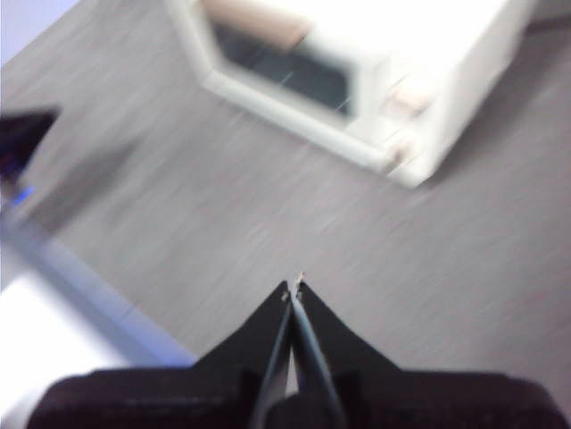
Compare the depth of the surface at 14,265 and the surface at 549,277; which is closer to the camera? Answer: the surface at 549,277
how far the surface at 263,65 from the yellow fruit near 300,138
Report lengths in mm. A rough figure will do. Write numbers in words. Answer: not in this picture
